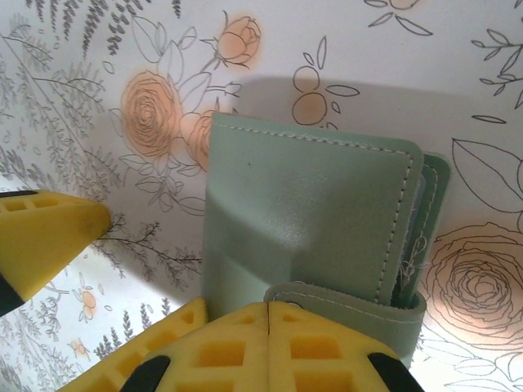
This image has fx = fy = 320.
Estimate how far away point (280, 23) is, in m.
0.11
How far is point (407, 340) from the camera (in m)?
0.09
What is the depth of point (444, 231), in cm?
9.6
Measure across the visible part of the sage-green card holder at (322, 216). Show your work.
Real size: about 7.4 cm
Edge pixels: (205, 215), (425, 255)
Size in pixels = sqrt((425 - 205)^2 + (255 - 215)^2) = 224 px
